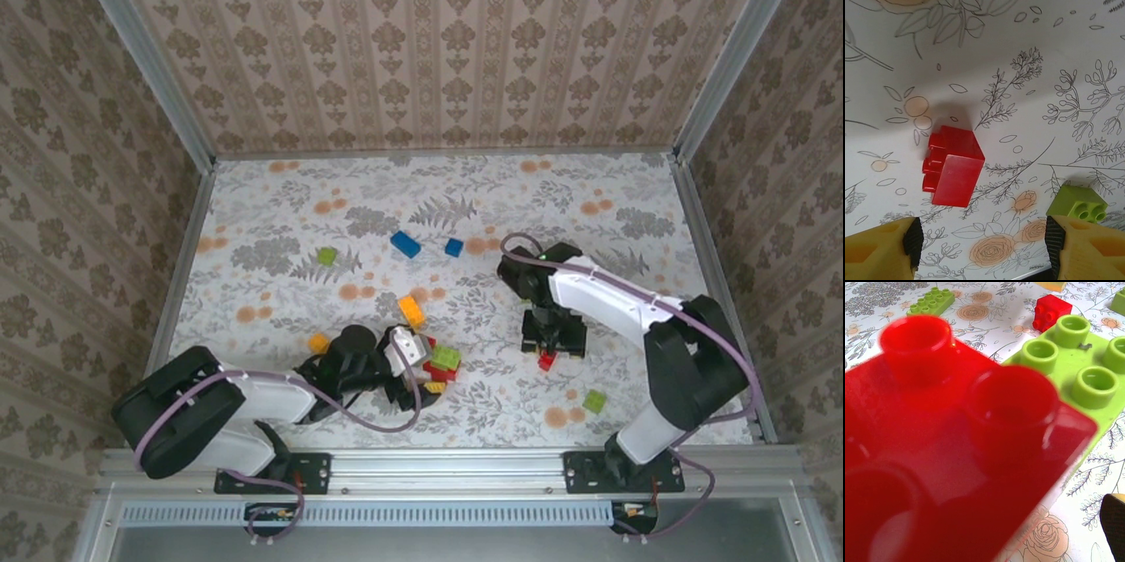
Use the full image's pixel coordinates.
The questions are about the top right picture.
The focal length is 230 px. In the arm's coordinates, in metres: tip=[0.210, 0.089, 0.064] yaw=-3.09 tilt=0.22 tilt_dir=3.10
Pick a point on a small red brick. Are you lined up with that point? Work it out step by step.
Small red brick: at (952, 169)
Spot straight below the gripper: (973, 188)
Error right in the image ~ -0.009 m
Error up in the image ~ 0.013 m
Image right, in the arm's axes = (cos(yaw), sin(yaw)) = (cos(-3.09), sin(-3.09)) = (-0.999, -0.052)
Image up, in the arm's axes = (-sin(yaw), cos(yaw)) = (0.052, -0.999)
Move = error right * image right + error up * image up = -0.009 * (-0.999, -0.052) + 0.013 * (0.052, -0.999) = (0.010, -0.013) m
Goal = tip + move = (0.210, 0.089) + (0.010, -0.013) = (0.220, 0.076) m
Length of the move = sqrt(0.010**2 + (-0.013)**2) = 0.016 m
Lined up (within 0.02 m)? 0.016 < 0.02, so yes
